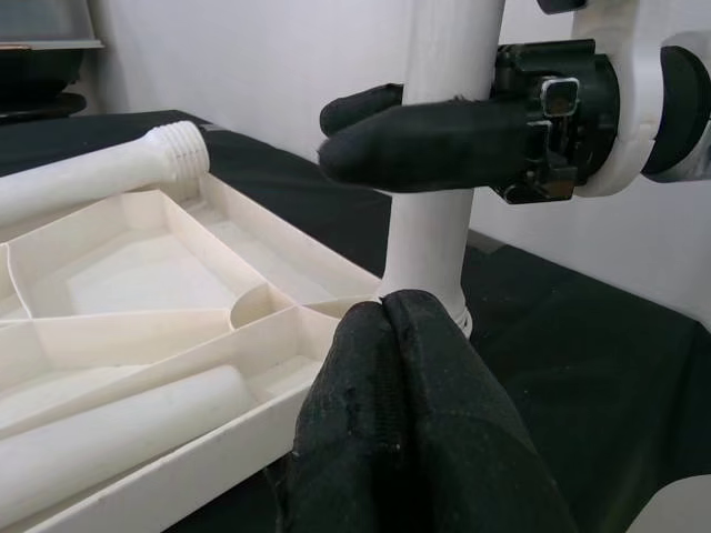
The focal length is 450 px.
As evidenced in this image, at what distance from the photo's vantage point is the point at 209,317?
0.791 feet

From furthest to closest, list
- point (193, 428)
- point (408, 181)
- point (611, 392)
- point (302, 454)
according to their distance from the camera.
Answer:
point (611, 392)
point (193, 428)
point (408, 181)
point (302, 454)

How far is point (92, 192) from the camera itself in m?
0.365

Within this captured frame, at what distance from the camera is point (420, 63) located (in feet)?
0.571

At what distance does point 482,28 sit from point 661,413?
0.232 metres

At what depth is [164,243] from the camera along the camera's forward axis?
0.364 meters

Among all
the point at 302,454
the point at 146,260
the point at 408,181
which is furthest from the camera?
the point at 146,260

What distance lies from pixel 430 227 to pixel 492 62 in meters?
0.071

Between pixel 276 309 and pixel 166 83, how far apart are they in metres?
0.764

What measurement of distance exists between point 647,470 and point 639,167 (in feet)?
0.511

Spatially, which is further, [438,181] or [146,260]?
[146,260]

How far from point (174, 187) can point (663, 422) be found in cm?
40.6

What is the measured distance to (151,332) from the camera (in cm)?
24.0

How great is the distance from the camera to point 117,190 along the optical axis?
37.6 cm

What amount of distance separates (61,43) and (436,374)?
1.109 metres

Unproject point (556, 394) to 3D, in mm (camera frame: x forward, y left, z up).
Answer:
(258, -112, -74)

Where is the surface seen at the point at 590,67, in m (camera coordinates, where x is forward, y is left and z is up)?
(0.157, -0.080, 0.069)

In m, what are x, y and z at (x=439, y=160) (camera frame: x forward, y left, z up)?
(0.148, -0.026, 0.034)

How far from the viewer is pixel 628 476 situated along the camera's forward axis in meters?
0.219

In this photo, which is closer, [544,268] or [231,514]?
[231,514]

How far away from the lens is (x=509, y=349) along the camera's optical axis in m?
0.290

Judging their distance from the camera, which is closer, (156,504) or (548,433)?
(156,504)

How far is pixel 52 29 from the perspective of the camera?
34.72 inches
